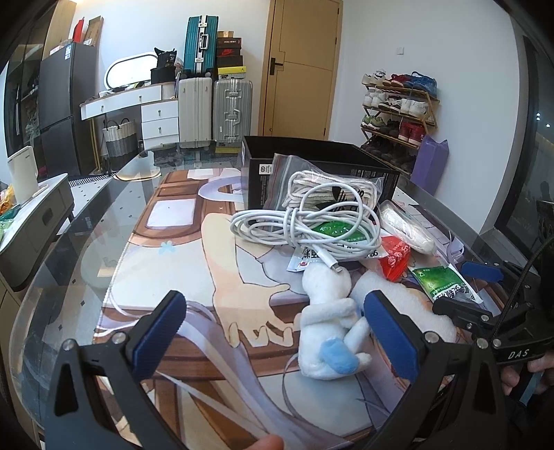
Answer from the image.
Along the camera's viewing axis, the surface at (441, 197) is 126.8 cm out.
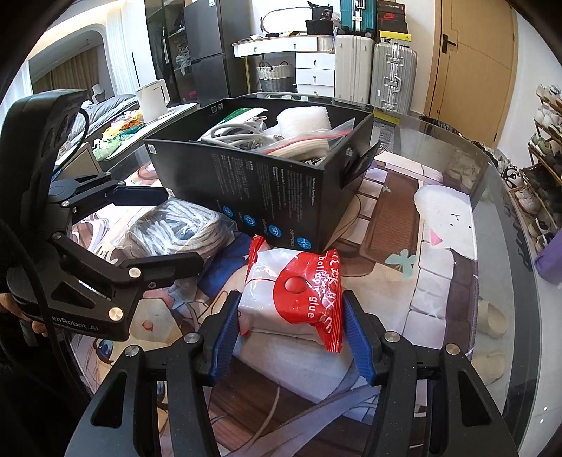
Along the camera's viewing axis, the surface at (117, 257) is 15.6 cm out.
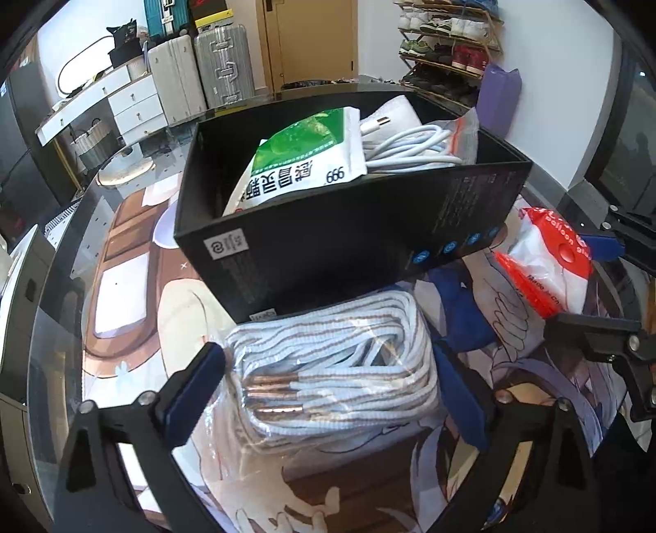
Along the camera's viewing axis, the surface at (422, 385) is 8.7 cm out.
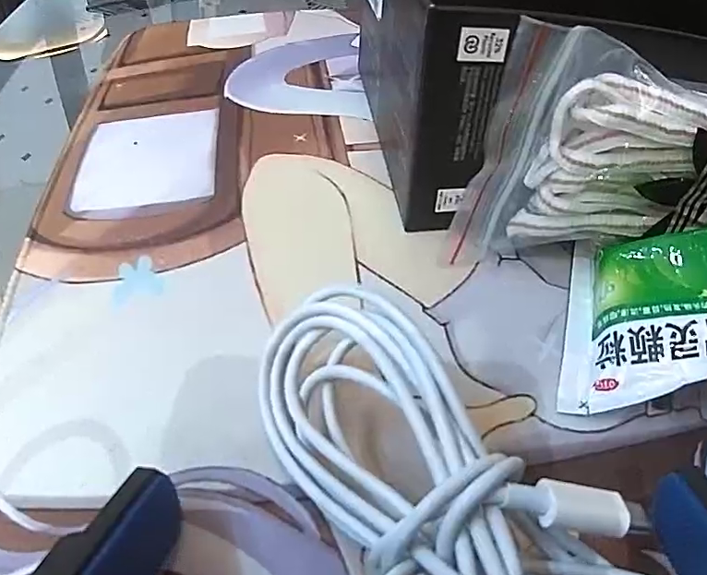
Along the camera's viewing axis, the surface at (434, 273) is 16.6 cm out.
